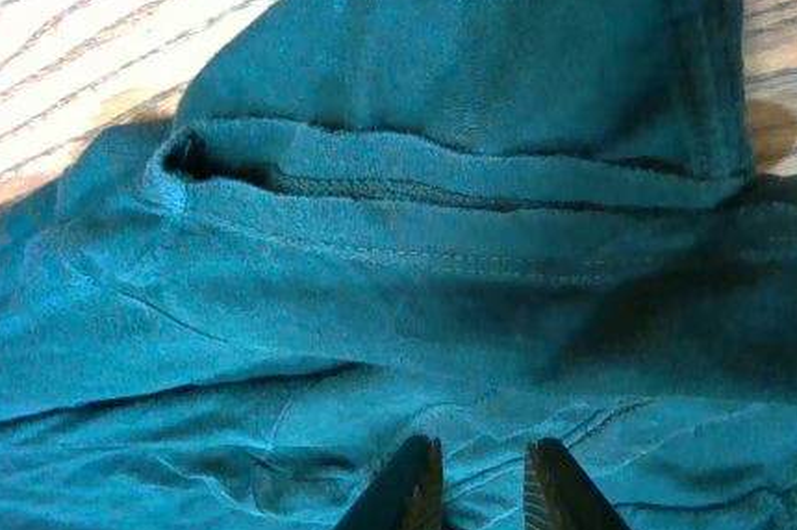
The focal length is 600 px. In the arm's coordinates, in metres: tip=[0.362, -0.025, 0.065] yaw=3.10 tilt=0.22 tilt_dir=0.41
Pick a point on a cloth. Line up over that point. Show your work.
Cloth: pixel (442, 236)
Where the gripper would land: (537, 248)
Error right in the image: about -0.019 m
Error up in the image: about 0.011 m
Image right, in the arm's axes = (cos(yaw), sin(yaw)) = (cos(3.10), sin(3.10)) = (-0.999, 0.042)
Image up, in the arm's axes = (-sin(yaw), cos(yaw)) = (-0.042, -0.999)
Move = error right * image right + error up * image up = -0.019 * (-0.999, 0.042) + 0.011 * (-0.042, -0.999) = (0.019, -0.012) m
New position = tip + move = (0.362, -0.025) + (0.019, -0.012) = (0.381, -0.037) m
Length of the move = sqrt(0.019^2 + (-0.012)^2) = 0.022 m
Lined up before the move (within 0.02 m)? 0.022 >= 0.02, so no
